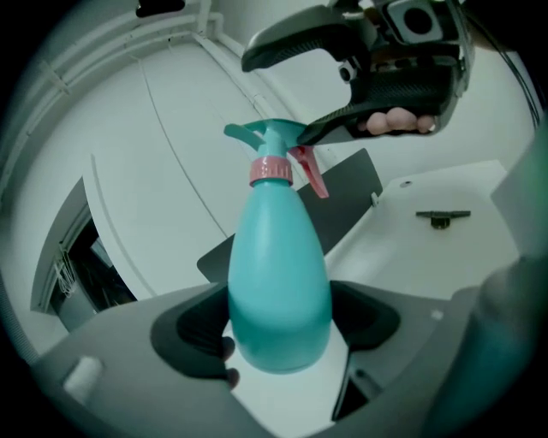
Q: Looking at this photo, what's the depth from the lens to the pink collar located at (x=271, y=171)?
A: About 3.8 in.
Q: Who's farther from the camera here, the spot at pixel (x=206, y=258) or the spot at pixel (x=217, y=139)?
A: I think the spot at pixel (x=217, y=139).
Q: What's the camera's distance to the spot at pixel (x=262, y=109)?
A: I'd estimate 21.7 in.
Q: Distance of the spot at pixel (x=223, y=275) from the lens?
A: 12.4 in or so.
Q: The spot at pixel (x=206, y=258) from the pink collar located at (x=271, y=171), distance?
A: roughly 12.1 in
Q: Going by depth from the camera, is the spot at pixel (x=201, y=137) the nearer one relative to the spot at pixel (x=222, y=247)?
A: No
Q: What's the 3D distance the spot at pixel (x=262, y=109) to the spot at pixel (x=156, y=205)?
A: I'd say 27.0 in.
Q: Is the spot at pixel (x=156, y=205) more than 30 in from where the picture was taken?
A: No
